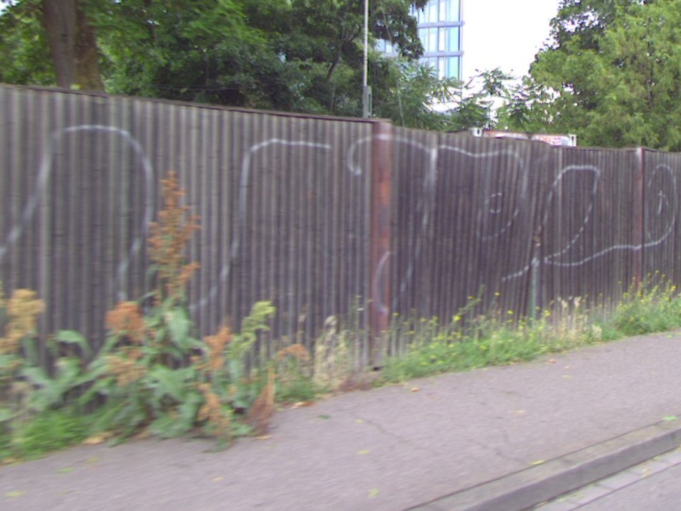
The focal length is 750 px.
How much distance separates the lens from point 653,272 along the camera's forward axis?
8.56 m

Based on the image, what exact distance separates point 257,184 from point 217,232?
47cm

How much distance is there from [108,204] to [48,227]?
39cm

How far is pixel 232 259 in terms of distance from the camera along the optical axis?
5.57 m

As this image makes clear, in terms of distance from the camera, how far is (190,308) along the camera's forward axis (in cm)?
527

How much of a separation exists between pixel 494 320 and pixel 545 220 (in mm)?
1212

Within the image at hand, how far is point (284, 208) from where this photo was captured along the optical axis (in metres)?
5.78

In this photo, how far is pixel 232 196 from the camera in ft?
18.2

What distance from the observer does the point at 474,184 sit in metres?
6.79

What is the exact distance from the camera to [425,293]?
21.7 feet

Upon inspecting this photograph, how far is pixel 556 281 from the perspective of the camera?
768 centimetres

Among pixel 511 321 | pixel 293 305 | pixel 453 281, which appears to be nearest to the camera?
pixel 293 305

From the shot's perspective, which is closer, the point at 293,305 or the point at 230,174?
the point at 230,174

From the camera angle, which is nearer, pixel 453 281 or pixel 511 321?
pixel 453 281

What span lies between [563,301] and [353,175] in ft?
9.89

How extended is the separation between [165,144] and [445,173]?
100 inches

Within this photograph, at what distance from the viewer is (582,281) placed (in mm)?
7977

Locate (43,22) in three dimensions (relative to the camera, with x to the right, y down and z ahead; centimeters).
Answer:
(-526, -403, 1379)

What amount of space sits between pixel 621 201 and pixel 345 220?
12.8 feet

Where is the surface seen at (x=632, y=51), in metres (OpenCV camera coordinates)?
(6.13, -4.11, 14.93)

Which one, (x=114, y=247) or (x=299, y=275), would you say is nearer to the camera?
(x=114, y=247)

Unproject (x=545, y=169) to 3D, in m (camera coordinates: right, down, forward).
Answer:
(2.05, -0.82, 7.27)

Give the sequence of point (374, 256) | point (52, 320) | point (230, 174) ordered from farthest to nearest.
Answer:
point (374, 256)
point (230, 174)
point (52, 320)
